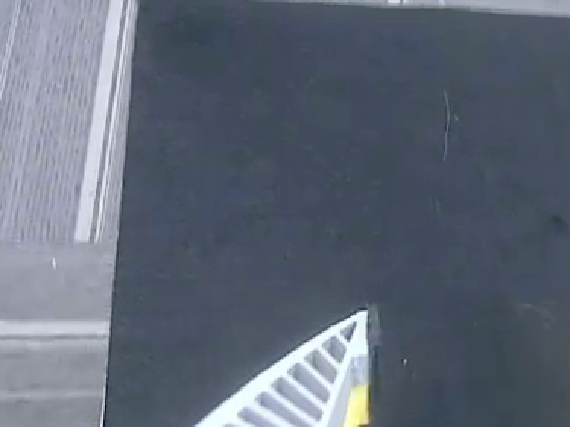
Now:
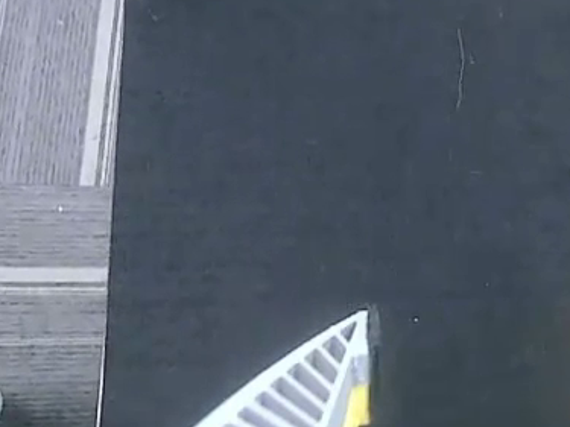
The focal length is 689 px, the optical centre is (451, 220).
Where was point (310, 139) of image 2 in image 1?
[306, 192]
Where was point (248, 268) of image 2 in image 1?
[245, 316]
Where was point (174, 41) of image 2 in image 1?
[177, 103]
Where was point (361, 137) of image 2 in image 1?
[354, 190]
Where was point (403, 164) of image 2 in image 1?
[395, 216]
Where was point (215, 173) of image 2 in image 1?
[214, 226]
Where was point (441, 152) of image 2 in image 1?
[431, 204]
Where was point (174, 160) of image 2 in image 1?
[175, 213]
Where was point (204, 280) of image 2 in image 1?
[202, 328]
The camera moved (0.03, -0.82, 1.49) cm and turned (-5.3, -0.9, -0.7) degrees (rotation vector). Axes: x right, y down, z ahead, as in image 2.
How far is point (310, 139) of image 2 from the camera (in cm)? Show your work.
Same point in image 1: (306, 192)
Lens distortion: small
Corrected for the turn = (306, 192) rotated by (5.3, 0.9, 0.7) degrees = (317, 126)
Parallax in y = 126 - 139 = -13 px
Pixels from centre = 126 - 220 = -94 px
Depth = (focal length * move down - pixels from centre * move ahead) / parallax = (689 * (-0.82) - (-94) * 1.49) / (-13) = (-564.98 - (-140.06)) / (-13) = -424.92 / (-13) = 32.7 cm
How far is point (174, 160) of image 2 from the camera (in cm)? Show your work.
Same point in image 1: (175, 213)
Lens distortion: small
Corrected for the turn = (175, 213) rotated by (5.3, 0.9, 0.7) degrees = (187, 146)
Parallax in y = 146 - 160 = -14 px
Pixels from centre = 146 - 220 = -74 px
Depth = (focal length * move down - pixels from centre * move ahead) / parallax = (689 * (-0.82) - (-74) * 1.49) / (-14) = (-564.98 - (-110.26)) / (-14) = -454.72 / (-14) = 32.5 cm
